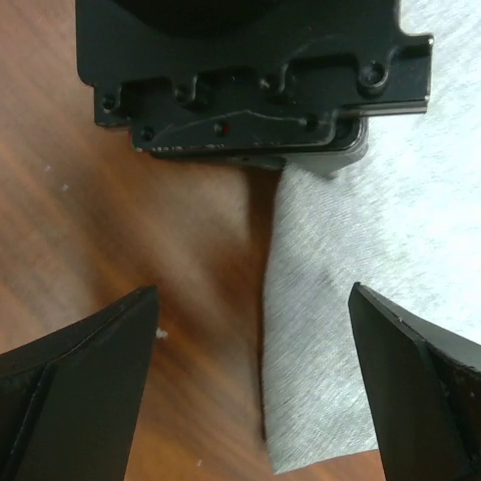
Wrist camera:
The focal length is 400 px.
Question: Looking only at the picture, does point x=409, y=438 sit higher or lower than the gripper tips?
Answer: lower

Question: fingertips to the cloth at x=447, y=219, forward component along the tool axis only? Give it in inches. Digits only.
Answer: 2.5

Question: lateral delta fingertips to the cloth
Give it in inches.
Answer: right: 4.1

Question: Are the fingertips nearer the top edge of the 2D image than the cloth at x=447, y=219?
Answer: no

